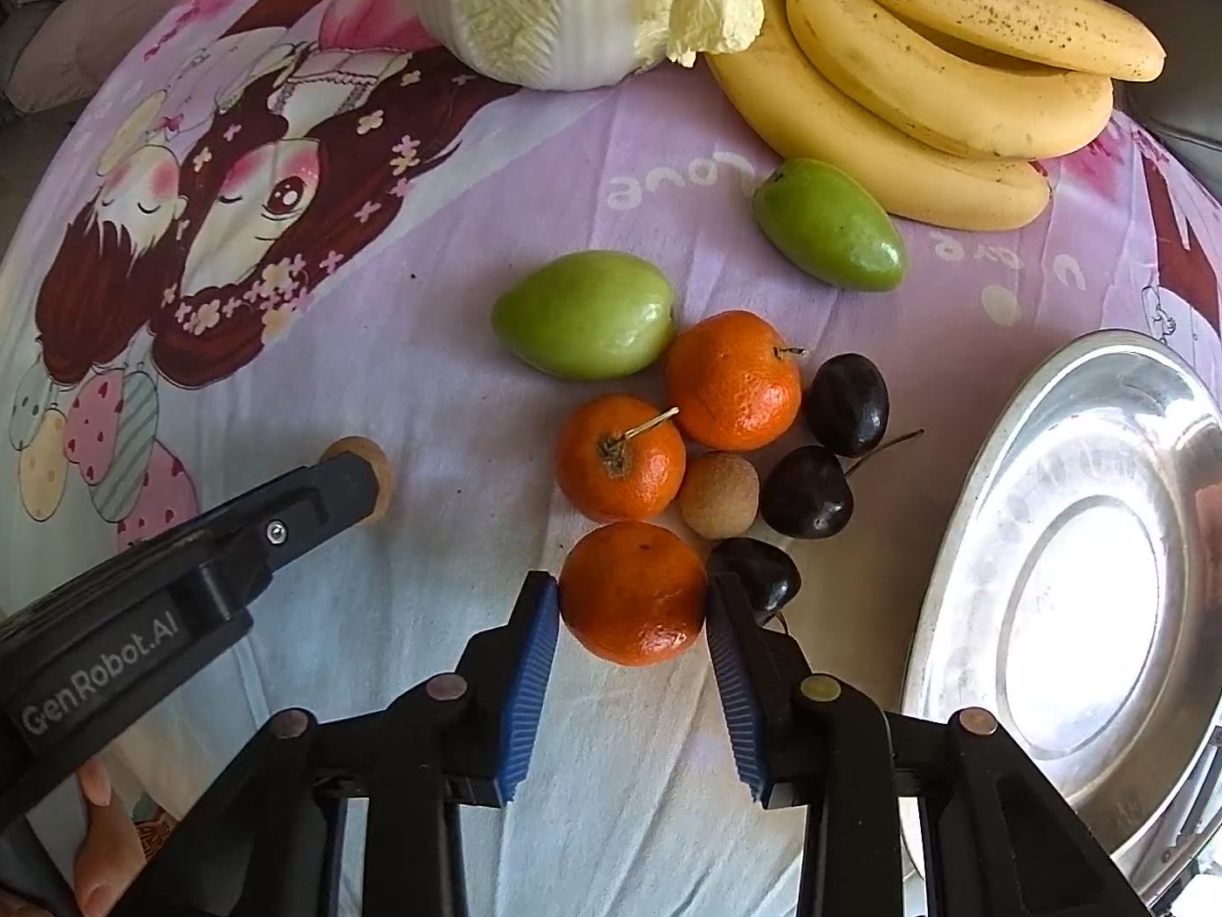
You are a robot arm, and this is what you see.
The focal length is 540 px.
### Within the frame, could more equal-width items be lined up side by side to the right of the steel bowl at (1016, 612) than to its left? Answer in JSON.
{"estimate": "no"}

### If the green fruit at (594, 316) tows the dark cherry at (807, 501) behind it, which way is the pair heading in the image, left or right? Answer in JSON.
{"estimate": "left"}

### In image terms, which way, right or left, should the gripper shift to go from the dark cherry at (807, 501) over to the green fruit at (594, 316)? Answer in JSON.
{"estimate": "left"}

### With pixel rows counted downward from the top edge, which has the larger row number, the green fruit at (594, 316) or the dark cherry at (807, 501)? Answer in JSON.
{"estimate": "the dark cherry"}

